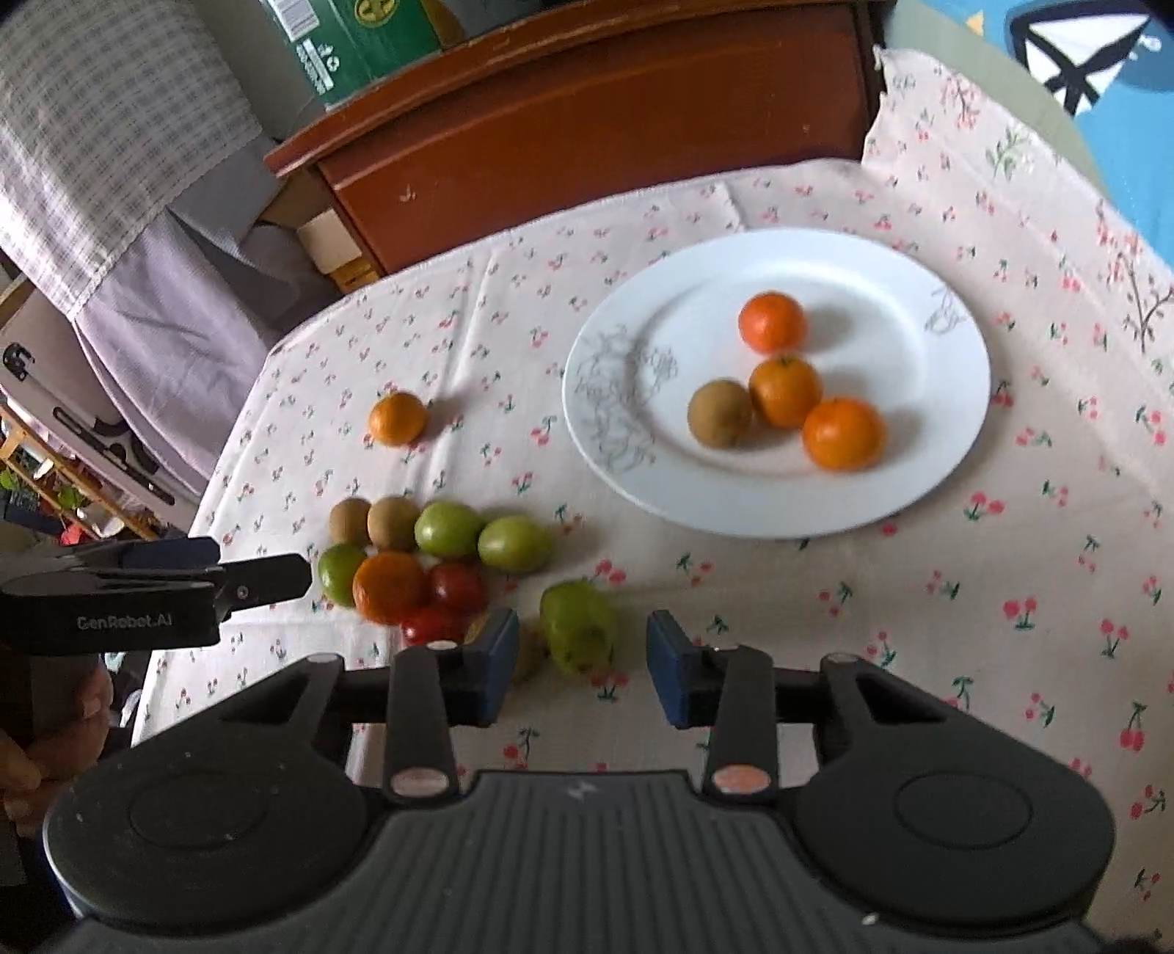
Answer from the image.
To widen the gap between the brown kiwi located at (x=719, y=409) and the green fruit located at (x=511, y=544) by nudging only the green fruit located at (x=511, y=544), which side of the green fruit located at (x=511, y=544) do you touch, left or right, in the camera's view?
right
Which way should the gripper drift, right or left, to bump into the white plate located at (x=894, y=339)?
right
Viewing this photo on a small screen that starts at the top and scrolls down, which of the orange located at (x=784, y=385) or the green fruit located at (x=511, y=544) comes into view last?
the green fruit
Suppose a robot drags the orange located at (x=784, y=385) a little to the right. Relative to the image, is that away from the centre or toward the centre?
away from the centre
